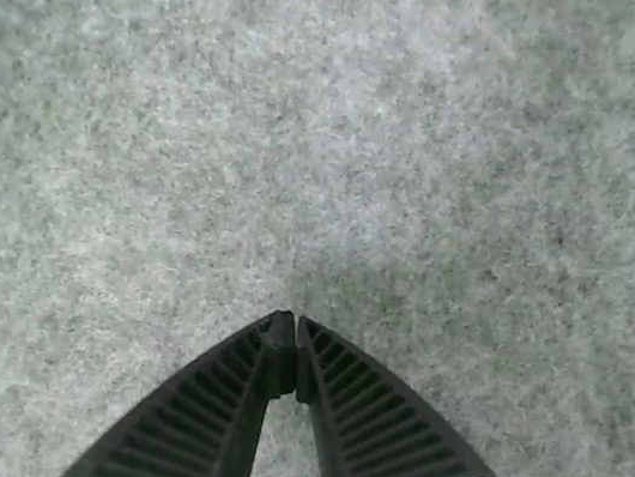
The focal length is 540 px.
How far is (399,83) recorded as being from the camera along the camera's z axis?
13.9 centimetres

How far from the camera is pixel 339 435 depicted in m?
0.09

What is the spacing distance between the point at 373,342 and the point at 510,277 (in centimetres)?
3.8

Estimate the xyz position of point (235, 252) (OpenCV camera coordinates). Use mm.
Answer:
(-21, 4, 139)

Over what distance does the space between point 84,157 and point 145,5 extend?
0.04 meters

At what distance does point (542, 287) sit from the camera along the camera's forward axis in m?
0.13

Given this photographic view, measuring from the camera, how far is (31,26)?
148 millimetres

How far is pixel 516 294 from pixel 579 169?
35 mm

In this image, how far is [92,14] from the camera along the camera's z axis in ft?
0.48

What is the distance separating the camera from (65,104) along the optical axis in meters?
0.15

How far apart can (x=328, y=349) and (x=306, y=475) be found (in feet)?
0.13

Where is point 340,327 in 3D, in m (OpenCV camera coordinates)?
(0.006, 0.022, 0.135)

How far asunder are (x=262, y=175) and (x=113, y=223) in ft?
0.13

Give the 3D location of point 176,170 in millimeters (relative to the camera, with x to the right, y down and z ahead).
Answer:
(-37, -18, 142)

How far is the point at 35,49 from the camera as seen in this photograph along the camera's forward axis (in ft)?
0.48

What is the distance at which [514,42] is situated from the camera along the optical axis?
13.8 centimetres

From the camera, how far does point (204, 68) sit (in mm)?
144

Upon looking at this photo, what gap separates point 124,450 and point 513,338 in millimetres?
92
